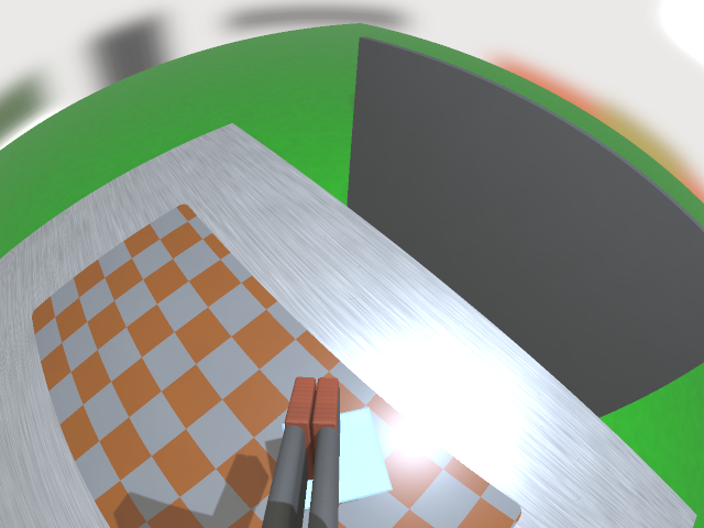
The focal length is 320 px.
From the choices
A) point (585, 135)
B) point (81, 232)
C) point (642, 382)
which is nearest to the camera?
point (81, 232)

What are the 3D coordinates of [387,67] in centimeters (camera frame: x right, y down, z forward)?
(7.4, -40.5, 56.8)

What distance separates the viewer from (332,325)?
0.279m

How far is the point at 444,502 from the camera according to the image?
18.6 cm

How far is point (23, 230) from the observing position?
3.924 feet

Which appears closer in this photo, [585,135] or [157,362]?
[157,362]

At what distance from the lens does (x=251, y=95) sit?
2174 millimetres

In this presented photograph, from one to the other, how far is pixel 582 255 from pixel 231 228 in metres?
0.561

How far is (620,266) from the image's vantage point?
0.408 meters

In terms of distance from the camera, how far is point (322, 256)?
0.327 m

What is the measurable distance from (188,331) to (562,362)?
74.7 centimetres

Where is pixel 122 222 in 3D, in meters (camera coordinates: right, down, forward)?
(-0.302, -0.054, 0.342)

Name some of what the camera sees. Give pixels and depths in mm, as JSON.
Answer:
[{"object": "block", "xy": [358, 459], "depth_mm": 162}]

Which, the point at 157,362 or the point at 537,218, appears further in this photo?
the point at 537,218

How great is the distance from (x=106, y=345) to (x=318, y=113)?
6.709 ft

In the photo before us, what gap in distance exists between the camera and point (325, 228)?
0.352m

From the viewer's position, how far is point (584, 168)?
0.390 metres

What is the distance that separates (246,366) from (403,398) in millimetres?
131
